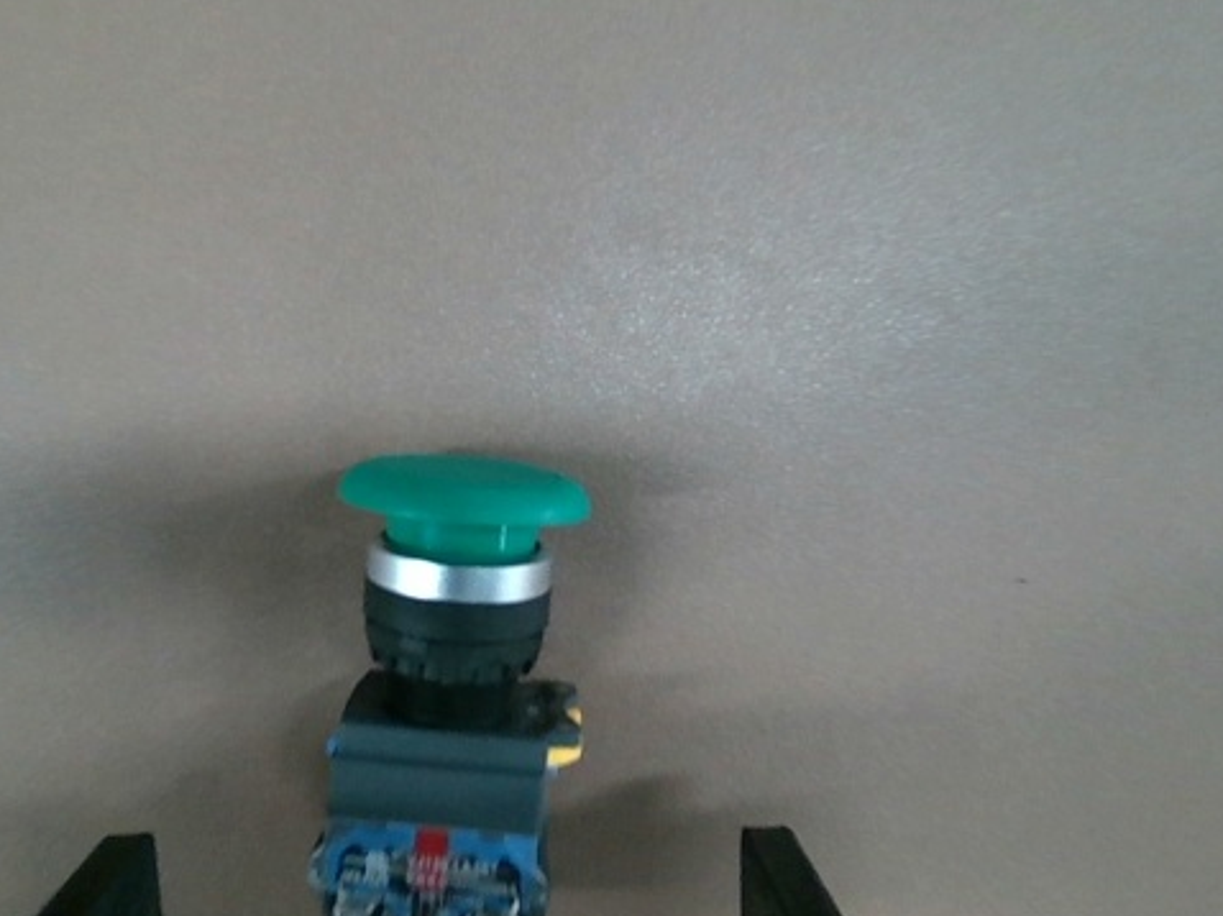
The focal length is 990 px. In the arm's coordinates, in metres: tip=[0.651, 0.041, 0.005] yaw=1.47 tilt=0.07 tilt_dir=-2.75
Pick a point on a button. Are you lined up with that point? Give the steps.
Button: pixel (454, 689)
Spot straight below the gripper: (449, 848)
Offset right in the image ≈ 0.002 m
Offset up in the image ≈ 0.029 m
Image right, in the arm's axes = (cos(yaw), sin(yaw)) = (cos(1.47), sin(1.47)) = (0.101, 0.995)
Image up, in the arm's axes = (-sin(yaw), cos(yaw)) = (-0.995, 0.101)
Move = offset right * image right + offset up * image up = 0.002 * (0.101, 0.995) + 0.029 * (-0.995, 0.101) = (-0.029, 0.005) m
New position = tip + move = (0.651, 0.041) + (-0.029, 0.005) = (0.622, 0.046) m
Length of the move = sqrt((-0.029)^2 + 0.005^2) = 0.029 m
Lined up (within 0.02 m)? 0.029 >= 0.02, so no
